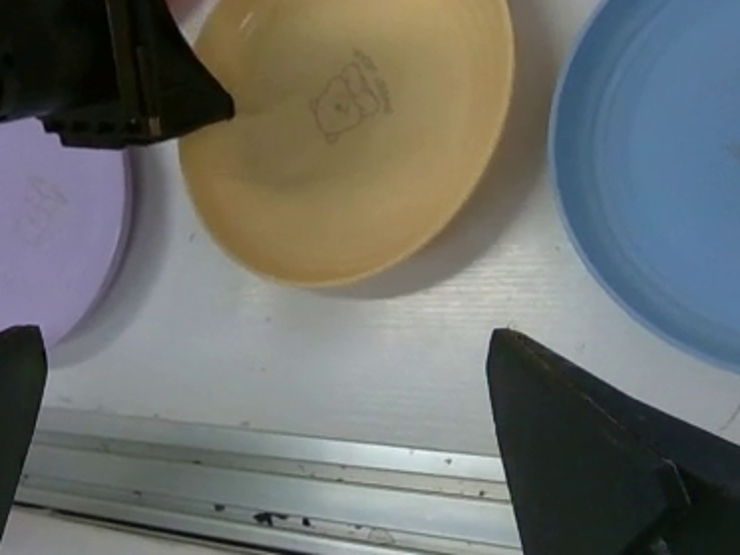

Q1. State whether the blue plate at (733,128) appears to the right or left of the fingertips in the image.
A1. right

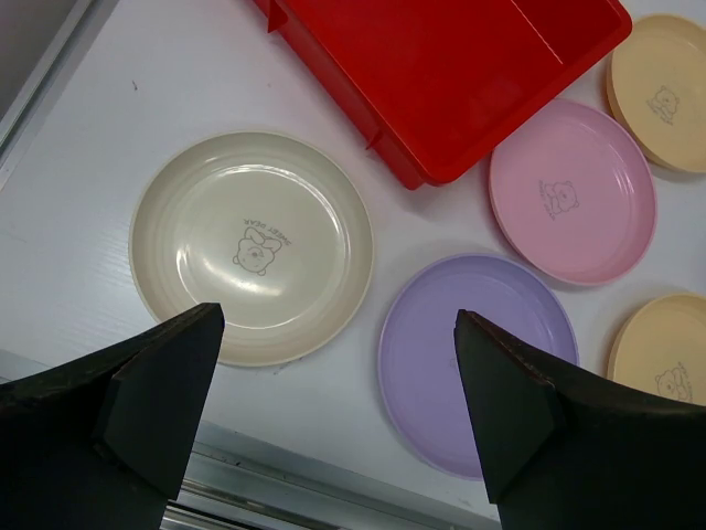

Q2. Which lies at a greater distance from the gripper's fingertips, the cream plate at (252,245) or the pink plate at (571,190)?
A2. pink plate

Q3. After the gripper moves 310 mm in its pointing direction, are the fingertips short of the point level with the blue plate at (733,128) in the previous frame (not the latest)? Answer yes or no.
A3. no

